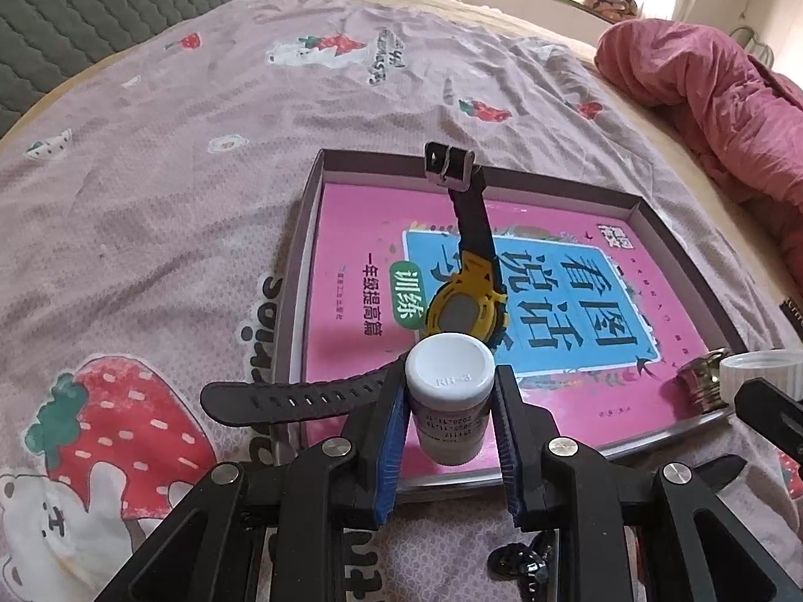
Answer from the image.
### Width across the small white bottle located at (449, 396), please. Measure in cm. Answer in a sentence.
The small white bottle located at (449, 396) is roughly 2.3 centimetres across.

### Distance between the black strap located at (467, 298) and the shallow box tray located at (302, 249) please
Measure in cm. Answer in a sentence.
The shallow box tray located at (302, 249) lies at a distance from the black strap located at (467, 298) of about 9.4 centimetres.

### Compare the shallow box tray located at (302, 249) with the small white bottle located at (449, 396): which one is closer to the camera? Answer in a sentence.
Of the two, the shallow box tray located at (302, 249) and the small white bottle located at (449, 396), the one nearest the camera is the small white bottle.

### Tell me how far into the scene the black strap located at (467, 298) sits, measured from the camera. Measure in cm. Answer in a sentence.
The depth of the black strap located at (467, 298) is 18.3 centimetres.

